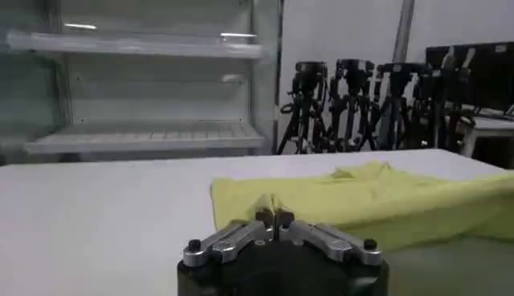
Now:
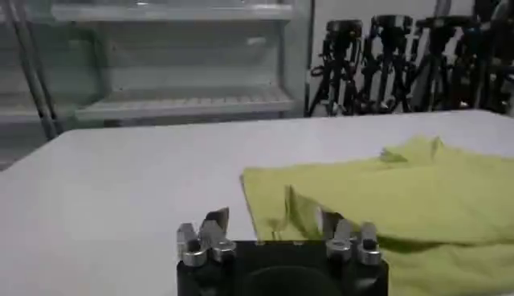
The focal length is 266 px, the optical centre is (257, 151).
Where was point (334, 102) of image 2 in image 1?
[303, 139]
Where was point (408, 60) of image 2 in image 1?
[372, 101]
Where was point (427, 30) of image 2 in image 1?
[387, 74]
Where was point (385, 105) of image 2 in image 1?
[353, 143]
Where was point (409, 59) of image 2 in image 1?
[372, 99]
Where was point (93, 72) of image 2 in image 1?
[53, 103]
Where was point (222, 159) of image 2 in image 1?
[176, 200]
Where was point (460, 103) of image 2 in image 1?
[421, 142]
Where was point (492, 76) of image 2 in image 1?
[447, 117]
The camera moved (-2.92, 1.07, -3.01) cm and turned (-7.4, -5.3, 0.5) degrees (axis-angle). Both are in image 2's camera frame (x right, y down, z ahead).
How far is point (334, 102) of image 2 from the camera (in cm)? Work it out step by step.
Match in image 1: (303, 139)
Lens distortion: small
With the camera's turn undone = (303, 139) rotated by (7.4, 5.3, -0.5) degrees = (329, 103)
Disparity in x = 329 - 334 = -5 px, too small to triangulate
Depth by eye ≈ 129.2 cm
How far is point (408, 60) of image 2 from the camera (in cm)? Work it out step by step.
Match in image 1: (372, 101)
Lens distortion: small
With the camera's turn undone = (372, 101) rotated by (7.4, 5.3, -0.5) degrees = (407, 60)
Disparity in x = 407 - 408 = -1 px, too small to triangulate
Depth by eye ≈ 149.1 cm
